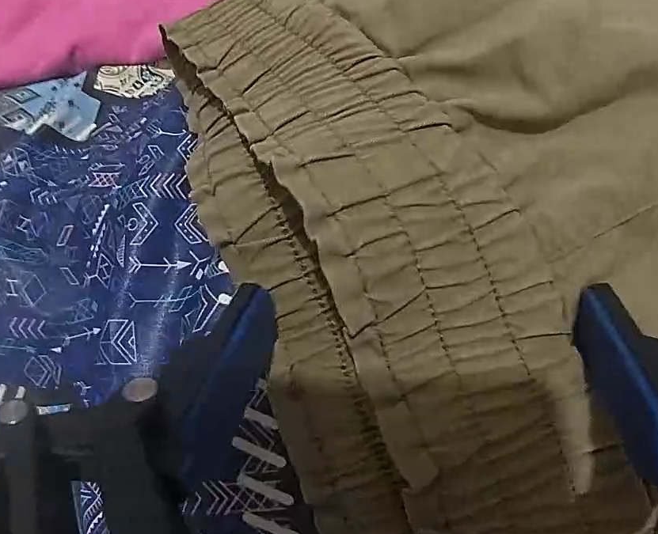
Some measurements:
From the camera's point of view, is the spot at pixel 276,99 or the spot at pixel 642,441 farther away?
Answer: the spot at pixel 276,99
Give me the direct distance from the spot at pixel 276,99 to the spot at pixel 502,107. Give it in centimeters.
Answer: 6.7 cm
how far is it the spot at pixel 523,154 to the spot at pixel 56,55
Give it in centimeters.
Answer: 27.4 cm
The spot at pixel 523,154 vs the spot at pixel 254,107, which is nearer the lens?
Answer: the spot at pixel 523,154
Which is further into the scene, the spot at pixel 56,55 or the spot at pixel 415,222?
Answer: the spot at pixel 56,55
Find the depth of the spot at pixel 502,107. Give it in centimeters.
Answer: 12.2 cm
